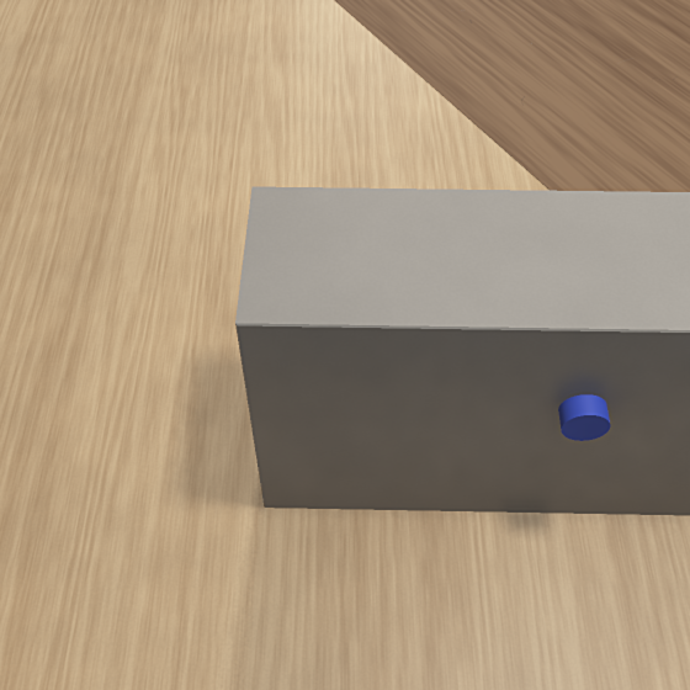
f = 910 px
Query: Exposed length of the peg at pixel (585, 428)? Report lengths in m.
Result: 0.007 m
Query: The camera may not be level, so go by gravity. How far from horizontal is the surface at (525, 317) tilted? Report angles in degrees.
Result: 0 deg
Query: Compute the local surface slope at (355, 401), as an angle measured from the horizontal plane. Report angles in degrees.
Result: 90 deg
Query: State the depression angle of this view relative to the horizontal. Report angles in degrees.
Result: 53 deg
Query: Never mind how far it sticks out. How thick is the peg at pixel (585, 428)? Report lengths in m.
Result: 0.014 m
